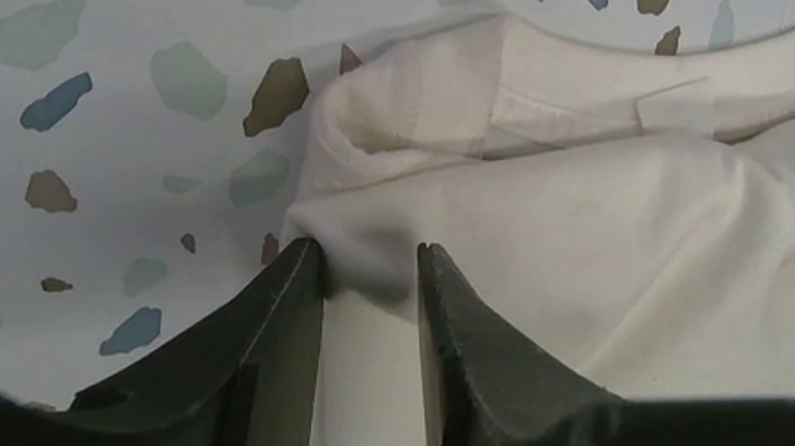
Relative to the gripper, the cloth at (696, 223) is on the right.
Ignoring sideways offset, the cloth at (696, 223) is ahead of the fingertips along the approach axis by 0.9in.
